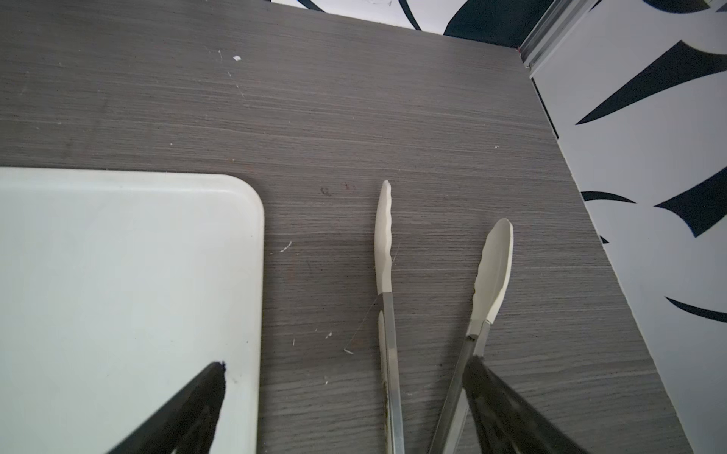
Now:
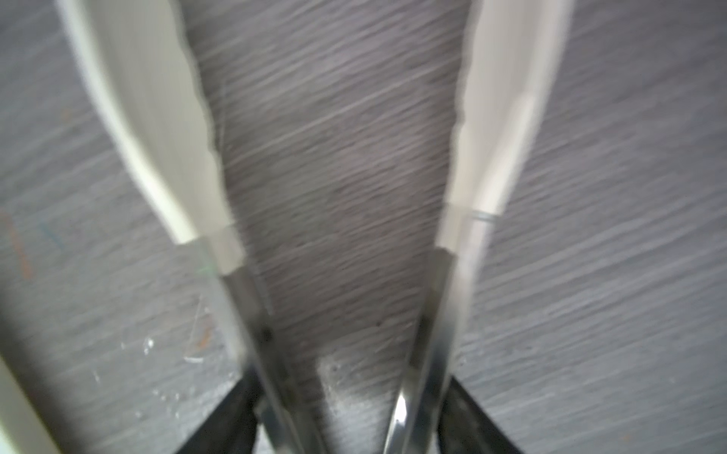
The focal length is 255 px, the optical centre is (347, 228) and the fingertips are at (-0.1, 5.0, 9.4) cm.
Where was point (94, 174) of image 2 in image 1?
[339, 252]
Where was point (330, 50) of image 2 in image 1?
[438, 249]
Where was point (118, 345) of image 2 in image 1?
[314, 329]
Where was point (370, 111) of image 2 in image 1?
[448, 273]
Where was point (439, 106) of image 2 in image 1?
[472, 282]
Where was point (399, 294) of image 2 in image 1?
[451, 353]
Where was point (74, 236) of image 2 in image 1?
[319, 271]
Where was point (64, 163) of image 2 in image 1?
[329, 243]
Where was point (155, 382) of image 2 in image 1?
[324, 357]
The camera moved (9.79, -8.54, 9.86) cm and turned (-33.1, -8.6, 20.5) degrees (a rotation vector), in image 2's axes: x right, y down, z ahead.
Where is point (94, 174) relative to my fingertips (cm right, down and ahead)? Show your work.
Match in image 1: (339, 252)
Lens distortion: small
With the camera's turn undone = (339, 252) rotated by (33.1, 8.6, -20.5) degrees = (360, 91)
Disparity in x = 360 - 94 = 266 px
Pixels from centre = 360 - 347 = 13 px
Depth = (focal length · move right - pixels from centre · move ahead) / disparity = (255 · 9.79 - 13 · 9.86) / 266 = (2496.45 - 128.18) / 266 = 2368.27 / 266 = 8.9 cm
Right of the camera = (x - centre x) · depth / focal length = (94 - 347) · 8.9 / 255 = -8.8 cm
Down from the camera = (y - centre y) · depth / focal length = (174 - 228) · 8.9 / 255 = -1.9 cm
Offset = (right, down, depth) - fingertips = (-8.8, -1.9, 8.9) - (-0.1, 5.0, 9.4) = (-8.7, -6.9, -0.5) cm
Is that point where the fingertips would close? no
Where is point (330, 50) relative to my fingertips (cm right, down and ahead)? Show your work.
Match in image 1: (438, 249)
Lens distortion: small
With the camera's turn undone = (438, 249) rotated by (33.1, 8.6, -20.5) degrees = (477, 34)
Disparity in x = 477 - 330 = 147 px
Pixels from centre = 477 - 347 = 130 px
Depth = (focal length · move right - pixels from centre · move ahead) / disparity = (255 · 9.79 - 130 · 9.86) / 147 = (2496.45 - 1281.8) / 147 = 1214.65 / 147 = 8.3 cm
Right of the camera ≈ -0.5 cm
Down from the camera ≈ -5.5 cm
Offset = (right, down, depth) - fingertips = (-0.5, -5.5, 8.3) - (-0.1, 5.0, 9.4) = (-0.4, -10.5, -1.1) cm
Is that point where the fingertips would close? no
